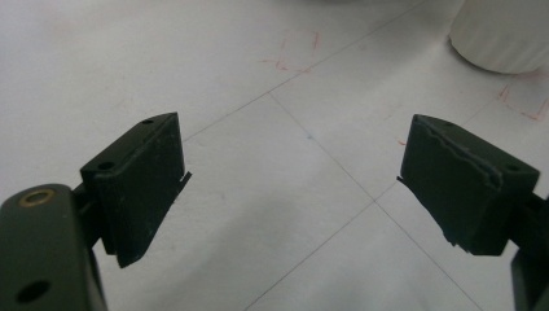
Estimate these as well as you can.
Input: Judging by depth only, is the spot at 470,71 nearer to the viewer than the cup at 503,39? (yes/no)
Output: No.
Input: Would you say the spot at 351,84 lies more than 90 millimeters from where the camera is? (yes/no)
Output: Yes.
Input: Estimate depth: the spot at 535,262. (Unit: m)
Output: 0.062
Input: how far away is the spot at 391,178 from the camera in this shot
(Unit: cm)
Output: 15.1
